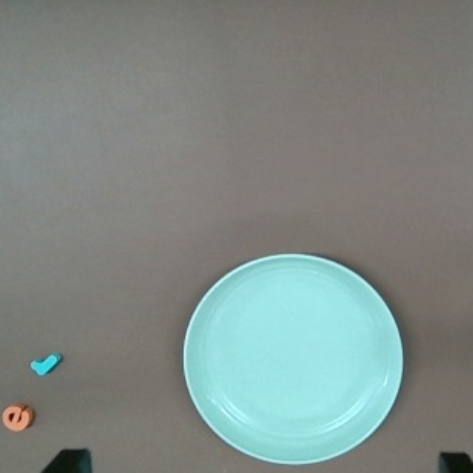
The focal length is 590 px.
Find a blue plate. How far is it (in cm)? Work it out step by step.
Pixel: (294, 340)
Endpoints: (184, 358), (401, 358)
Size in the image = 401 - 184 = 217 px
True size ≈ 19.7 cm
Distance from the camera = focal length · true size / size in the image = 590 · 19.7 / 217 = 53.6 cm
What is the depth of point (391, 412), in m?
0.565
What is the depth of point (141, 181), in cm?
53.8
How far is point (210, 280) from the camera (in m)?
0.551
